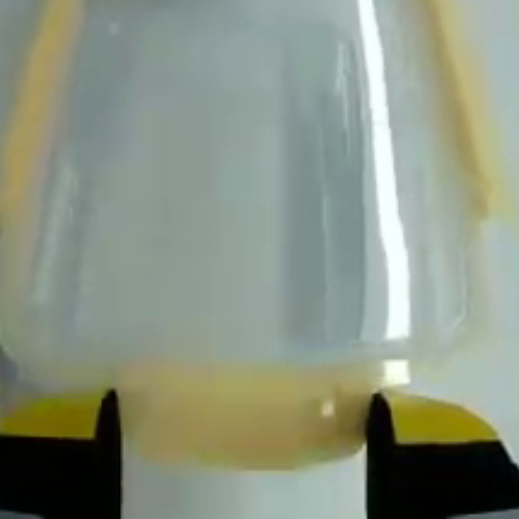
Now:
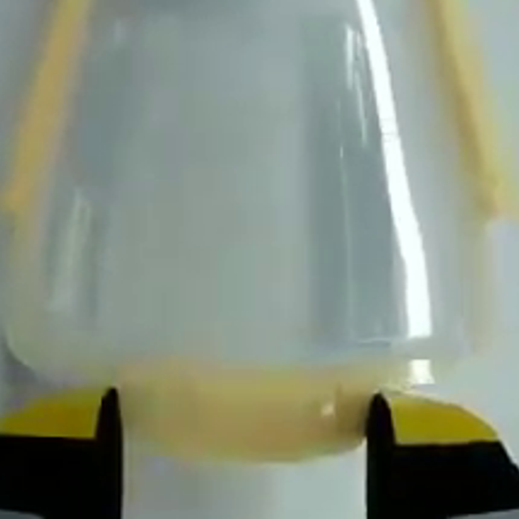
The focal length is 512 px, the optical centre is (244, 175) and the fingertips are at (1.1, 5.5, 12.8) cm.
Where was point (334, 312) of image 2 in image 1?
[313, 313]
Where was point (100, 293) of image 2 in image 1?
[83, 285]
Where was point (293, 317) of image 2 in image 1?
[274, 316]
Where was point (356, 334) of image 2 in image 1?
[334, 335]
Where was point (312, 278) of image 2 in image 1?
[284, 277]
